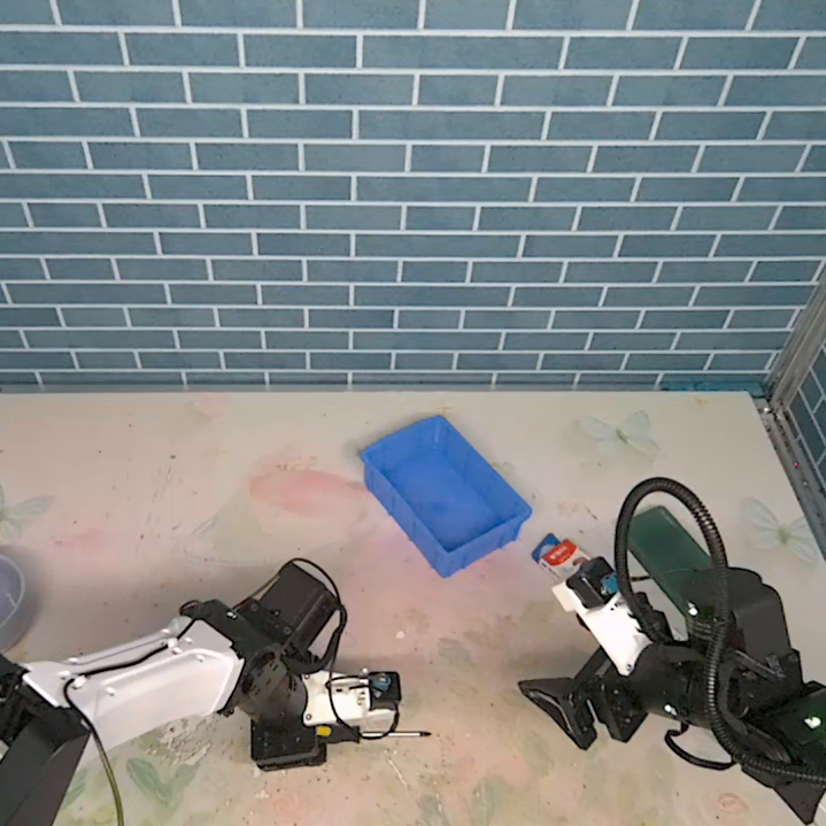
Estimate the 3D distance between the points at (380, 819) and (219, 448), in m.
0.536
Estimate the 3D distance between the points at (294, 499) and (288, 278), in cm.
29.2
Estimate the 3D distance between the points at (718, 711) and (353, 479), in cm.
61.6
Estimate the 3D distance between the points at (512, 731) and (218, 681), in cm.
42.0
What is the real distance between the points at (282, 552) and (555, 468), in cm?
39.0
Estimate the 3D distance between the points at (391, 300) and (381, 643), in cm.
46.4
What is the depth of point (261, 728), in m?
0.811
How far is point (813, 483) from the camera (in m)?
1.195
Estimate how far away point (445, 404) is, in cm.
122.1
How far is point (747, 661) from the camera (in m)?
0.594
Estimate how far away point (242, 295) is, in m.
1.140
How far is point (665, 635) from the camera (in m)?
0.736
